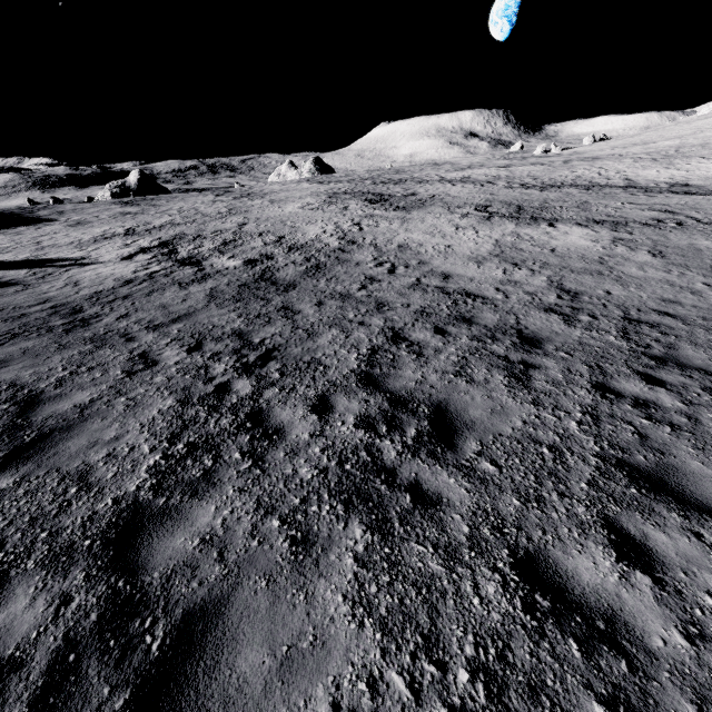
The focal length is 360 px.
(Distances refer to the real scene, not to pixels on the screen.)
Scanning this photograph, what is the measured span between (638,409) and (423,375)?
333cm

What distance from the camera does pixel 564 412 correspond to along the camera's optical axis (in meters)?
5.46

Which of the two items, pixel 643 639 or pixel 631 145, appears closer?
pixel 643 639

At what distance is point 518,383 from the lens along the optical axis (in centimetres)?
630

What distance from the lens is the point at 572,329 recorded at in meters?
8.52

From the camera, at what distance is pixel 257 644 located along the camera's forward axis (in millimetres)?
2701

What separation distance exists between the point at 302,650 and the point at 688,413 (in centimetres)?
619

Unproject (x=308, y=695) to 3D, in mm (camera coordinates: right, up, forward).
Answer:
(-321, -2308, 2418)

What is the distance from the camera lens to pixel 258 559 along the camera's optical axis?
132 inches

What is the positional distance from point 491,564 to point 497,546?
22 centimetres

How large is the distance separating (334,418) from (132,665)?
343 centimetres

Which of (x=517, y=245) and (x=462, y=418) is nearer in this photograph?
(x=462, y=418)

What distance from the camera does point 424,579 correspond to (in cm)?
316

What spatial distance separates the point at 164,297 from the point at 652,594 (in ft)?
44.9

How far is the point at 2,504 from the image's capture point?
3.99 metres

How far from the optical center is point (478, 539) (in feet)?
11.6

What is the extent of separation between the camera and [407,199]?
35.4m

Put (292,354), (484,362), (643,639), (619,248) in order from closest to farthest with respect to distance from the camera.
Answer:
(643,639), (484,362), (292,354), (619,248)

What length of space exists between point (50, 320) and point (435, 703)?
1280 centimetres

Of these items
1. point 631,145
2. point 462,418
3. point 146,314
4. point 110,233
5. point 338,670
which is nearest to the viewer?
point 338,670

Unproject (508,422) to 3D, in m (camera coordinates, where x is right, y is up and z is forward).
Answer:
(2.27, -0.98, 5.27)

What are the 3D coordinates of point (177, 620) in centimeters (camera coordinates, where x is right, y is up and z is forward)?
(-144, -213, 287)

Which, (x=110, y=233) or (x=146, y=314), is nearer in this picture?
(x=146, y=314)
